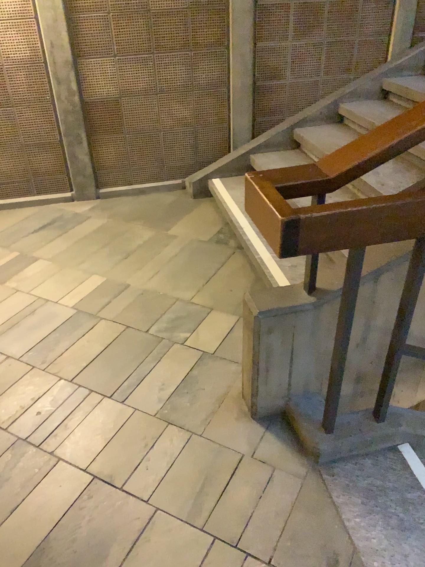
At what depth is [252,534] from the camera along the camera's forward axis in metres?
1.41

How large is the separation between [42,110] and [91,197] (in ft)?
2.20

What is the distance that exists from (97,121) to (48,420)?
222 centimetres

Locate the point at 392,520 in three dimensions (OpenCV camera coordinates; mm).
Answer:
(549, 740, 1438)

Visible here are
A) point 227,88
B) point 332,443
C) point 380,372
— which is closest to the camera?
point 332,443

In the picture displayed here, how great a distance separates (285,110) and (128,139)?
46.7 inches

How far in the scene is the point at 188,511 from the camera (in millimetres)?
1475

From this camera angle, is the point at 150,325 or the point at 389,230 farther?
the point at 150,325

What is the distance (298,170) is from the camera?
1.37 metres

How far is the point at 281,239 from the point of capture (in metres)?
1.17

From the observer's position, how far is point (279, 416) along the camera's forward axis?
177cm

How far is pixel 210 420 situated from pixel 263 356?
0.36 meters

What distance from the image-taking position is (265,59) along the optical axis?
3324 millimetres

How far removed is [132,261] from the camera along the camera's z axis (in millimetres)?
2789

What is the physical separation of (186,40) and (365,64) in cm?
136

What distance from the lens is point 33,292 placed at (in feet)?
8.37

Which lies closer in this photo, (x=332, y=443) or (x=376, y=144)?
(x=376, y=144)

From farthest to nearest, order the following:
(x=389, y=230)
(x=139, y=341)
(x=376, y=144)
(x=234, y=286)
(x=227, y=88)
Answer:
(x=227, y=88)
(x=234, y=286)
(x=139, y=341)
(x=376, y=144)
(x=389, y=230)

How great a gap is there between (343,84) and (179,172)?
1.39m

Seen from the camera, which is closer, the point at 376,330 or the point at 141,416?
the point at 376,330

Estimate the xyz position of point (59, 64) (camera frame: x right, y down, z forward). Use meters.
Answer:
(-0.98, -1.38, 3.06)

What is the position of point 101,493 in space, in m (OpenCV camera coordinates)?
(-0.36, 0.71, 1.54)

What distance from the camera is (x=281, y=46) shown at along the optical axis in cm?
330
